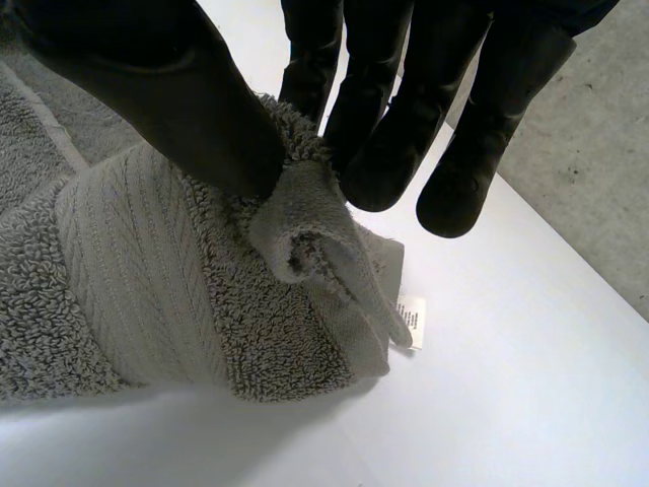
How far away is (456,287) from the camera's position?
34.3cm

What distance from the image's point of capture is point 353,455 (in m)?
0.197

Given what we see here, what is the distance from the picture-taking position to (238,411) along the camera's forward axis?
0.619 feet

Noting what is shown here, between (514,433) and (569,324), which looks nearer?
(514,433)

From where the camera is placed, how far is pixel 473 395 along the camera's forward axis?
0.265 m

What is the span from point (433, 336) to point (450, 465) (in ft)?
0.280

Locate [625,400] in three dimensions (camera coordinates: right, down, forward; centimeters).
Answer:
(28.2, 14.9, 36.7)

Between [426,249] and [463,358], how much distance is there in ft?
0.353

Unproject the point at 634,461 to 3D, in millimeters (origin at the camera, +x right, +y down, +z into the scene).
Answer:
(246, 173, 312)

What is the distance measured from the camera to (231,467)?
0.171m

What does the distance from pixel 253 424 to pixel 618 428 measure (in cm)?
32.1

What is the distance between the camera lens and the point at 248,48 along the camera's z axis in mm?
503

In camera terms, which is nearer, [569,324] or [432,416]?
[432,416]

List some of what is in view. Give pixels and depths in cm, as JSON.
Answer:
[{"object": "sewn label", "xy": [411, 309], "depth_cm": 29.4}]

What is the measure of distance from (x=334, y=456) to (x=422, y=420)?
0.066 m

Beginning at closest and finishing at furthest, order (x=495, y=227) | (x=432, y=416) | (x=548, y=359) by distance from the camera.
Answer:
(x=432, y=416) → (x=548, y=359) → (x=495, y=227)

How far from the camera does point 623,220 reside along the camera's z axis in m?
0.550

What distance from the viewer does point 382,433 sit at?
21.3cm
